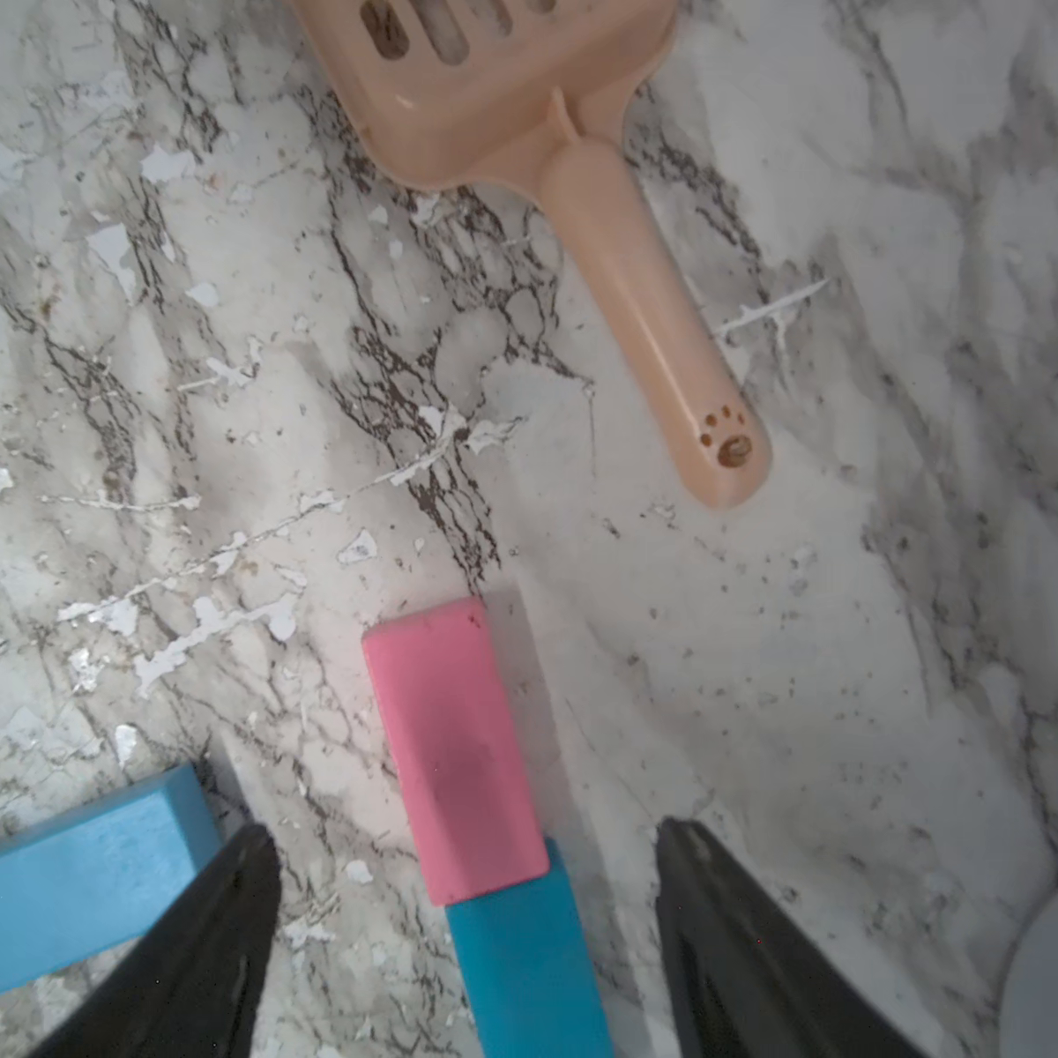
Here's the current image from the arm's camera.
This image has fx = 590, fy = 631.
Q1. depth from camera for the blue block at pixel (x=64, y=890)
Use cm. Digits only.
A1. 13

Q2. real length of the pink block at pixel (x=446, y=718)? Use cm. Digits only.
A2. 6

Q3. Find the true width of the pink block at pixel (x=446, y=718). Use cm. Digits only.
A3. 3

Q4. Looking at this photo, what's the depth of the scoop? Use cm. Digits only.
A4. 12

